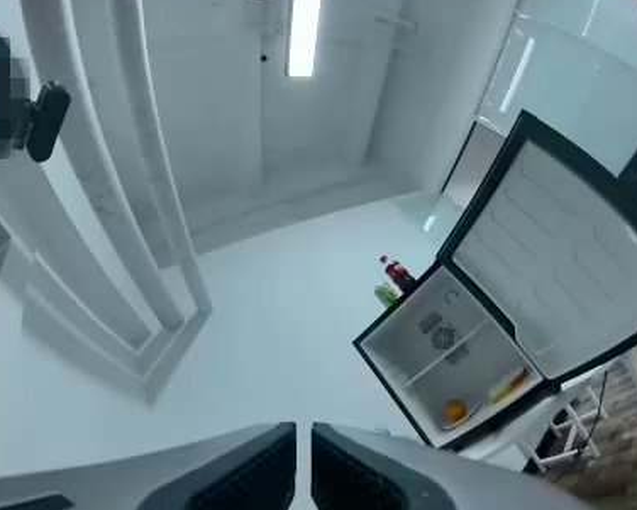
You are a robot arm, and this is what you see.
The surface at [478, 168] to the surface at [224, 302], how far? Use a full sentence.

distance from the surface at [478, 168] to the surface at [224, 302] is roughly 270 cm

The surface at [427, 165] to the surface at [304, 360], how far? Use a full sentence.

distance from the surface at [427, 165] to the surface at [304, 360] is roughly 245 cm

The surface at [119, 309] to the surface at [197, 188], how far? Use a full sentence.

distance from the surface at [119, 309] to the surface at [197, 188] is roughly 142 cm

Check whether the distance from the camera to the surface at [378, 405] exceeds 60 cm.

Yep.

Camera distance of the surface at [119, 309]? Use a full sentence.

The camera sees the surface at [119, 309] at a depth of 106 cm.

What distance is the surface at [304, 360] from the camera at? Use a full sentence.

In this image, the depth of the surface at [304, 360] is roughly 133 cm.

Camera-wise, the surface at [224, 302] or the surface at [478, 168], which is closer? Use a full sentence.

In the comparison between the surface at [224, 302] and the surface at [478, 168], the closer to the camera is the surface at [224, 302].

Which one's nearer, the surface at [427, 165] or the surface at [197, 188]? Use a full sentence.

Comparing how far the surface at [427, 165] and the surface at [197, 188] are from the camera, the nearer is the surface at [197, 188].

